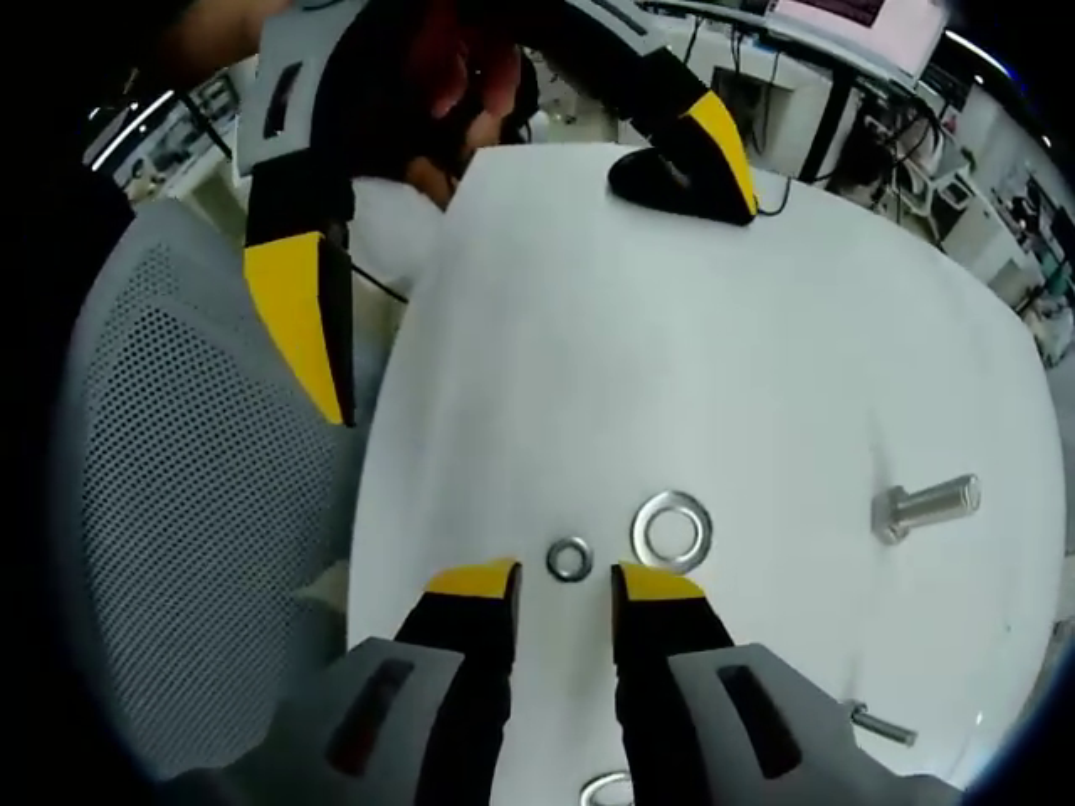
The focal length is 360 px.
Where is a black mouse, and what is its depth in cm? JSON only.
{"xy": [672, 177], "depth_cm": 19.4}
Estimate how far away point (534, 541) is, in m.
0.141
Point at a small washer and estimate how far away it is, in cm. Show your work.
Position in the image: (571, 560)
Edge pixels: (546, 560), (592, 560)
Span in pixels = 592 - 546 = 46 px
True span ≈ 1.9 cm
Depth = focal length * true span / span in pixels = 360 * 1.9 / 46 = 14.9 cm
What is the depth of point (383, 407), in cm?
16.9
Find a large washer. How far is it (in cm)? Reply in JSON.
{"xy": [672, 528], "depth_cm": 13.9}
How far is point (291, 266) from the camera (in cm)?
5.8
